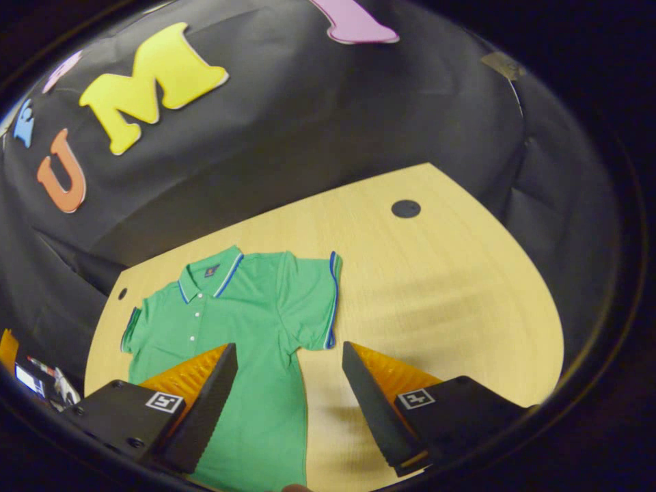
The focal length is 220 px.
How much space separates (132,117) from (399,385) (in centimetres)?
61.4

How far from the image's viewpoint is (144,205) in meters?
0.409

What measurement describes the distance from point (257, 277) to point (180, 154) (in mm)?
340

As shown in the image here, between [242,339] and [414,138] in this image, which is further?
[414,138]

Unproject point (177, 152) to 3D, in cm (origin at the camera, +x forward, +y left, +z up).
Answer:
(33.9, 30.2, 23.1)

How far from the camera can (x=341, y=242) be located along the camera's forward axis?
1.196ft

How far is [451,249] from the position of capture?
0.285 meters

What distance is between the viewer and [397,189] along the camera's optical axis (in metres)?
0.420

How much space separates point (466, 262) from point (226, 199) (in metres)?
0.494

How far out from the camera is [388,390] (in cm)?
7.9

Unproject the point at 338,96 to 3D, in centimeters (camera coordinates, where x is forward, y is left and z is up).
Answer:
(31.8, -3.7, 31.2)

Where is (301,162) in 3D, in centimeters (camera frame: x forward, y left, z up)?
(42.5, 4.8, 19.6)

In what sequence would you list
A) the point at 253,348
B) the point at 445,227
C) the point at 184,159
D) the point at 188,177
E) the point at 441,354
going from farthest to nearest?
the point at 188,177
the point at 184,159
the point at 445,227
the point at 253,348
the point at 441,354

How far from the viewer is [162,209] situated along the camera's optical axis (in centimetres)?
43.4

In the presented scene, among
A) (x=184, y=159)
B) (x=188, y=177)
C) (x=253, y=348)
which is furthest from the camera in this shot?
(x=188, y=177)

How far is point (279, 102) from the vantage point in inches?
12.27

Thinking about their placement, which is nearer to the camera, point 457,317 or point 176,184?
point 457,317

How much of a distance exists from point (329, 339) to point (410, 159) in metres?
0.444

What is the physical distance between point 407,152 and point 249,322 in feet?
1.599

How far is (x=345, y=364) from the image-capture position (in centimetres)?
13.6

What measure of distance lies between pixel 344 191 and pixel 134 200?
53.6 cm

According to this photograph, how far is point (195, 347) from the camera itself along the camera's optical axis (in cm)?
27.4

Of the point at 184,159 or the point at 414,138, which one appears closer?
the point at 184,159
